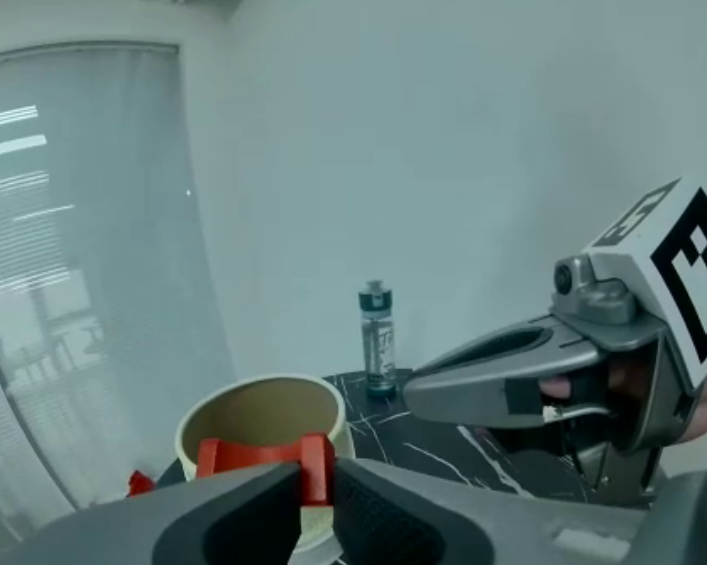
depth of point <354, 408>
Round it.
About 51 cm
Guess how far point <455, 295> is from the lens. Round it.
About 70 cm
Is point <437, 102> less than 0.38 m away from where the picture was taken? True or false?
False
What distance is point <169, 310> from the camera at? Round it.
About 101 cm
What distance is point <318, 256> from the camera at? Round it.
About 96 cm
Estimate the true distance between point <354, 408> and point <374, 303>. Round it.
About 23 cm
